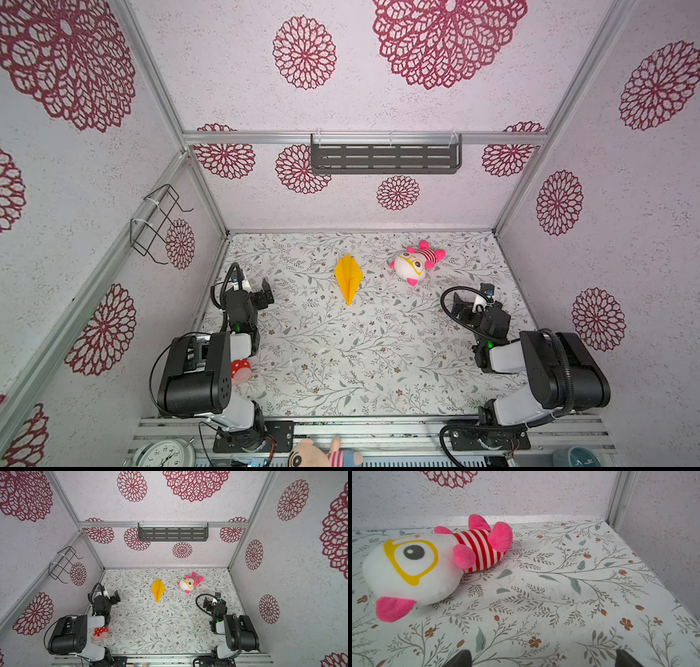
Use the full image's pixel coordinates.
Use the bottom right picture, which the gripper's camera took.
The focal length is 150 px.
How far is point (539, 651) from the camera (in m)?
0.180
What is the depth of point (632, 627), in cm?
20.3
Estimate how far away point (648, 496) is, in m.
0.356
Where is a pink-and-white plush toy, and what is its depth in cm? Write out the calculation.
Position in the image: (423, 566)
Opposite edges: (425, 532), (452, 591)
Apparent size = sqrt((452 - 425)^2 + (591 - 532)^2) = 65 px
True size ≈ 8.4 cm
Depth = focal length * true size / apparent size = 150 * 8.4 / 65 = 19.4 cm
